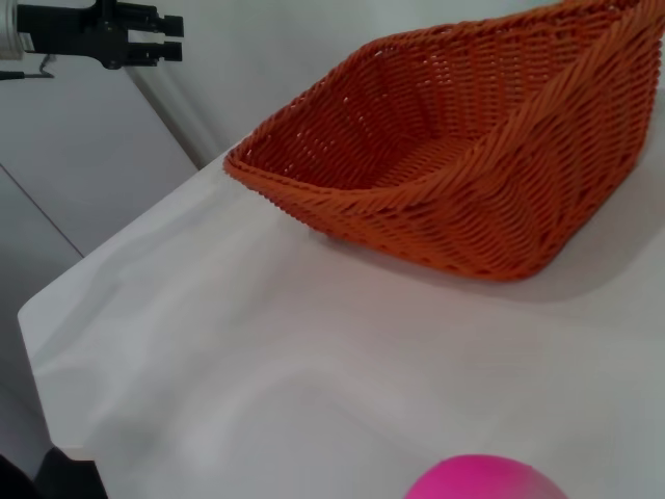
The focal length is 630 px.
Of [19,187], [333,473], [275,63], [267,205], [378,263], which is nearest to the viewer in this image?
[333,473]

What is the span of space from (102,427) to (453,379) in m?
0.281

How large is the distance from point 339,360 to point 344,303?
5.6 centimetres

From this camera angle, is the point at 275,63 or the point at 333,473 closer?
the point at 333,473

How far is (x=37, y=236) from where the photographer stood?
163.8 cm

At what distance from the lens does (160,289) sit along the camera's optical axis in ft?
2.033

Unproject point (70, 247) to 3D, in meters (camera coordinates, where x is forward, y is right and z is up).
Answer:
(1.675, -0.710, 0.010)

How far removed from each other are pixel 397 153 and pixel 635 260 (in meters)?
0.265

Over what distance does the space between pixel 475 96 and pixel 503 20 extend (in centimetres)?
6.1

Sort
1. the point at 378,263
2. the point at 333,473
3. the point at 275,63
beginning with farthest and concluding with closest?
the point at 275,63 > the point at 378,263 > the point at 333,473

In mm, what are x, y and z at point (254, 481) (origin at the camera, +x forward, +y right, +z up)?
(338, -45, -123)

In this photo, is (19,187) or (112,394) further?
(19,187)

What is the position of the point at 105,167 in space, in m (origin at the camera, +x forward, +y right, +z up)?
(1.645, -0.607, 0.217)

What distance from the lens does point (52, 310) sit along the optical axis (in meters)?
0.738

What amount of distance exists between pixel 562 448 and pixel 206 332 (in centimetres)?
31.0

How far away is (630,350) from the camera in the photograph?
0.917ft

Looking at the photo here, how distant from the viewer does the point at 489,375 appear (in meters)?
0.310

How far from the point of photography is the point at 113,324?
0.610 m

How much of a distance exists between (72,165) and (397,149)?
1.287 m

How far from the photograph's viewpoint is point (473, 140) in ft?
1.641

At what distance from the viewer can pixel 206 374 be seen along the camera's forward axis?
44.9cm

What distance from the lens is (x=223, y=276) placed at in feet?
1.863

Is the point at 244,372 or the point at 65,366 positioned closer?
the point at 244,372
